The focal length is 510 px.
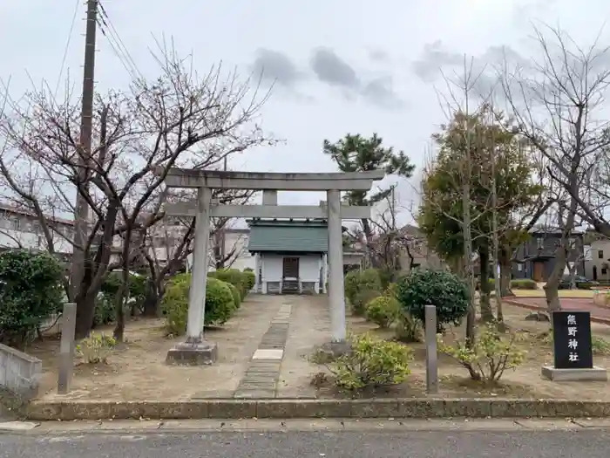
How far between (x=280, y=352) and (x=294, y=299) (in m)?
15.5

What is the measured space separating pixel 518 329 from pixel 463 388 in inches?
287

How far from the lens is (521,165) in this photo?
44.8 ft

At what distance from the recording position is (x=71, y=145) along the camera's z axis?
9242 mm

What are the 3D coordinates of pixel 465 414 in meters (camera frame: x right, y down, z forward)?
(2.03, 2.34, 6.43)

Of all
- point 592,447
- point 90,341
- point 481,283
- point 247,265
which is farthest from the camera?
point 247,265

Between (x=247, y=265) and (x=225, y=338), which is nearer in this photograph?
(x=225, y=338)

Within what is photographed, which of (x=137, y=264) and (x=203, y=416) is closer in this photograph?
(x=203, y=416)

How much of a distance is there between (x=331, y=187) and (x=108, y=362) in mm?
5064

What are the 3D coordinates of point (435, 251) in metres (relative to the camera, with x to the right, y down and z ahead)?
(4.01, 0.70, 15.68)

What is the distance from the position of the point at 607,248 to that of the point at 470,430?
5540cm

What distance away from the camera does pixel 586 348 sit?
305 inches

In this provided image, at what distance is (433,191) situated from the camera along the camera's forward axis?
1439 centimetres

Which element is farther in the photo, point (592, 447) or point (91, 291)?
point (91, 291)

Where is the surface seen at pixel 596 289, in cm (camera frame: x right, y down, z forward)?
(2050, 423, 3581)

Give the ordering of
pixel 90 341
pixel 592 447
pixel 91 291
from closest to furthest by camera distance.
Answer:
pixel 592 447 → pixel 90 341 → pixel 91 291

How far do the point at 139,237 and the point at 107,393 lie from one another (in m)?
6.09

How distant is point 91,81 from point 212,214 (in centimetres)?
351

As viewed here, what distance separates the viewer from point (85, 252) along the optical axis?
33.7 ft

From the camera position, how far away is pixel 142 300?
679 inches

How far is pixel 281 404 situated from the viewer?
648 centimetres

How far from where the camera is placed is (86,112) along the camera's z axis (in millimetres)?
9750

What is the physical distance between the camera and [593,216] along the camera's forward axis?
11164 mm
